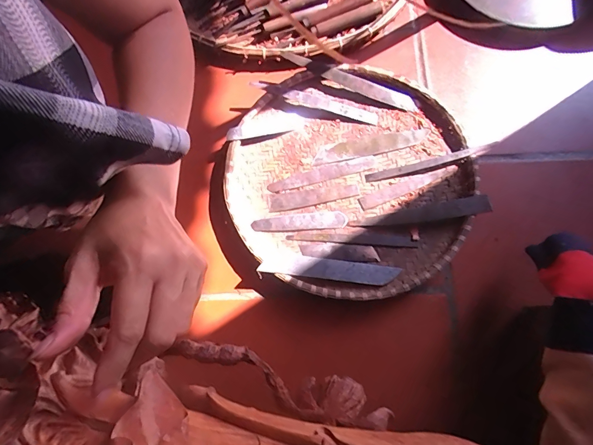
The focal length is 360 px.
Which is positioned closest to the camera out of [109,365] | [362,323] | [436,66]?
[109,365]

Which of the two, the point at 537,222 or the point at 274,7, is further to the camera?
the point at 274,7

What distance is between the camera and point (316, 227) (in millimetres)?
498

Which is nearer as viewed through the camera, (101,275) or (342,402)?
(101,275)

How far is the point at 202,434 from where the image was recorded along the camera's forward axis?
26.0 cm

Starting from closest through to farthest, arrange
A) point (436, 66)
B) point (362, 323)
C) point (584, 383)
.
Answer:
point (584, 383) < point (362, 323) < point (436, 66)

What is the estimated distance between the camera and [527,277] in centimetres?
47.9

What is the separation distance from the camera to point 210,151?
0.543m

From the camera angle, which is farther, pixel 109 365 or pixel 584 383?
pixel 584 383

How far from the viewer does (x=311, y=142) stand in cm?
52.9

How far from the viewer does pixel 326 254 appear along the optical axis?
48.9 cm

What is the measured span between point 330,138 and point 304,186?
8.5 centimetres

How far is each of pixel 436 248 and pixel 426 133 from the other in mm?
172

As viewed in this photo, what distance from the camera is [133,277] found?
20.4cm

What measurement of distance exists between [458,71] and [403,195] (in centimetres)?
20.4

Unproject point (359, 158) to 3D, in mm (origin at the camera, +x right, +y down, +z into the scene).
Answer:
(91, -92, 514)

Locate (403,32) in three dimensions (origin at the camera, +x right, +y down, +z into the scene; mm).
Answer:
(169, -301, 567)

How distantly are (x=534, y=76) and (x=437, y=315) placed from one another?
0.482m

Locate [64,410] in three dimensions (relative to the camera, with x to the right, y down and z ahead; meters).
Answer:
(-0.181, 0.147, 0.279)

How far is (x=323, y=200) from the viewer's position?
505 millimetres

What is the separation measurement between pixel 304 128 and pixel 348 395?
36.5 cm

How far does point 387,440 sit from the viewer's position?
0.243m

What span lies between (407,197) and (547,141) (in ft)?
0.678
